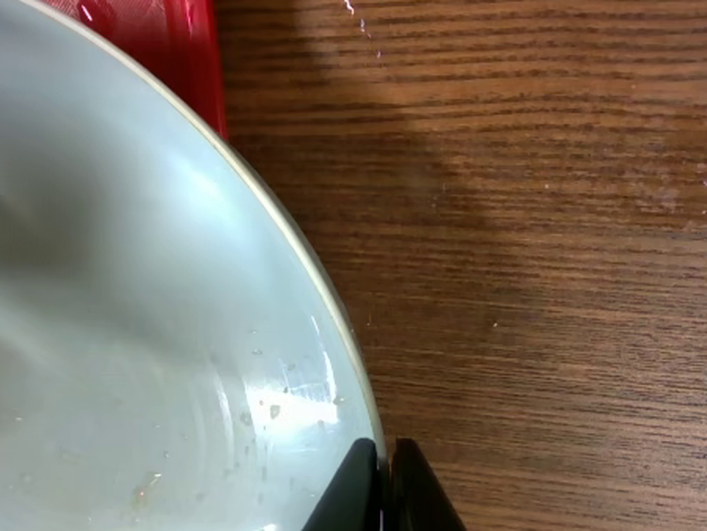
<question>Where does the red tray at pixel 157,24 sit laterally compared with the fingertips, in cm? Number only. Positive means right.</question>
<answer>-4.8</answer>
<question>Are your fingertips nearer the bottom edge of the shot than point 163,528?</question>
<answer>no</answer>
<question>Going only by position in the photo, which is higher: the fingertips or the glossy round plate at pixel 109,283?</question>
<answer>the glossy round plate at pixel 109,283</answer>
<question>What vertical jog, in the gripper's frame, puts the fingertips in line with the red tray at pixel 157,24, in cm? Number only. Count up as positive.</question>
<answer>7.5</answer>
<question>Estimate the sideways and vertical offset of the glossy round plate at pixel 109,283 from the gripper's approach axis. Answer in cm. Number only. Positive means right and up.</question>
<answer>-6.2, 2.2</answer>
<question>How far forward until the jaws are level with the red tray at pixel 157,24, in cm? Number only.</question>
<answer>4.6</answer>
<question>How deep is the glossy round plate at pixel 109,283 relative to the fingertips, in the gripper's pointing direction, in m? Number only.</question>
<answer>0.030</answer>
